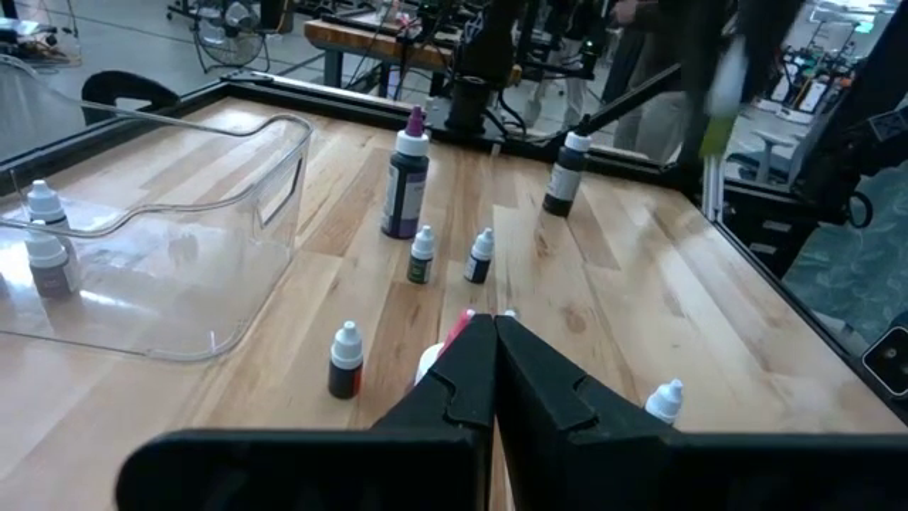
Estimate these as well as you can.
Q: Reading the camera's view from left to right, is the gripper reached after the white cap at (348, 341)?
A: yes
Q: Making a collage where they overlap and the real depth order is kept, which of the purple bottle at (407, 171) or the white cap at (348, 341) goes behind?
A: the purple bottle
Q: With only the camera's flash as light, would the white cap at (348, 341) receive less flash light than the purple bottle at (407, 171)?
A: no
